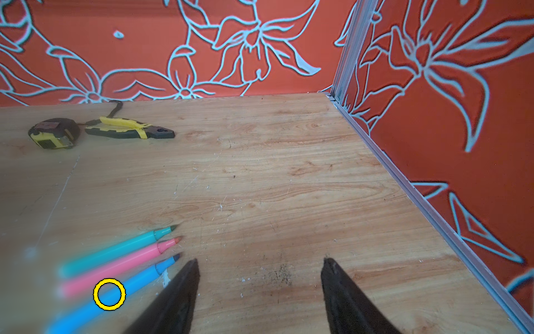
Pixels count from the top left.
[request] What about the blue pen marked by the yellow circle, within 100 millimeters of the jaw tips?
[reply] nope
